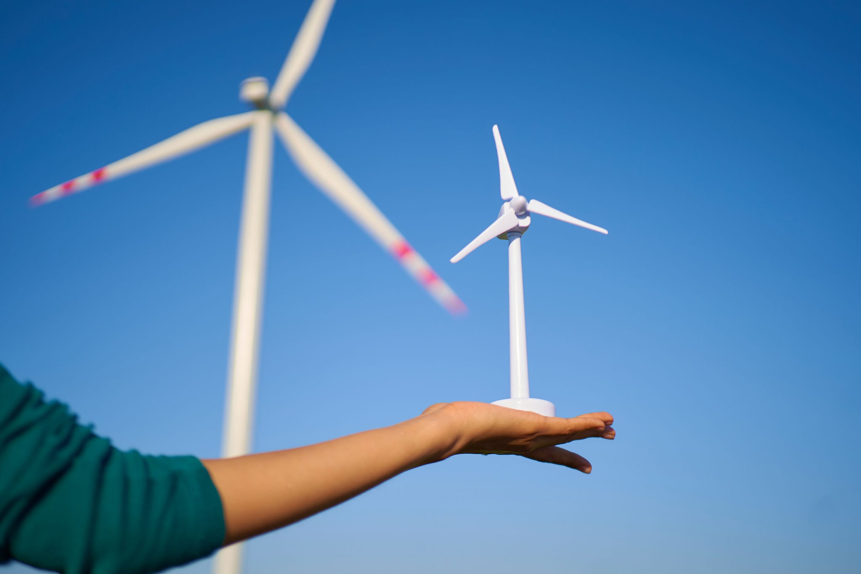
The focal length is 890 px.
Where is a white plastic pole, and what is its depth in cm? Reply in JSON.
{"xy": [516, 319], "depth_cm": 75.7}
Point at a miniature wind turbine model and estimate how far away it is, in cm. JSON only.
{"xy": [513, 234], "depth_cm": 88.2}
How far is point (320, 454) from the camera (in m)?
0.154
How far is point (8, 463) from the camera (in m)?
0.138
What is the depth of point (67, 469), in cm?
14.1
